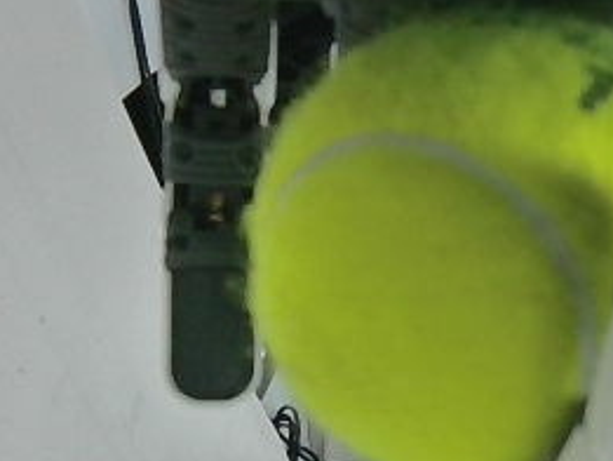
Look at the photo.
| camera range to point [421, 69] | 103 millimeters. |
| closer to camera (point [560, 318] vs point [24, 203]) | Point [560, 318]. |
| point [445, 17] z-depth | 103 millimeters. |
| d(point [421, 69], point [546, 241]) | 20 millimeters. |
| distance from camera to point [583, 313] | 102 millimeters. |
